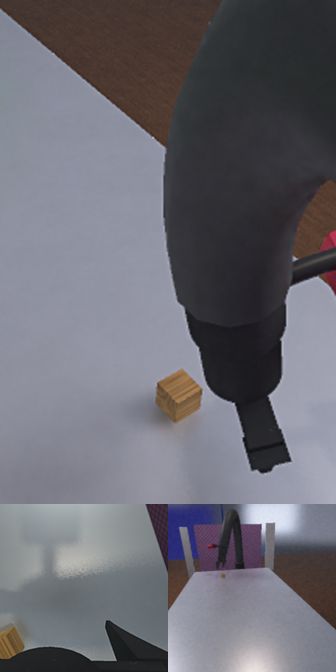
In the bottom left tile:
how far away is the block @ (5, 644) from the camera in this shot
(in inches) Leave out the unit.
6.4

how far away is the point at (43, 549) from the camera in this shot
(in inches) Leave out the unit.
7.1

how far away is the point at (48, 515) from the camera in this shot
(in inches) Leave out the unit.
6.9

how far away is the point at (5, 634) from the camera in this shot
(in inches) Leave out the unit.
6.6

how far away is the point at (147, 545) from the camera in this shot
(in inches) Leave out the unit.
7.5

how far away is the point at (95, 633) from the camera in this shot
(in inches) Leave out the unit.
7.8

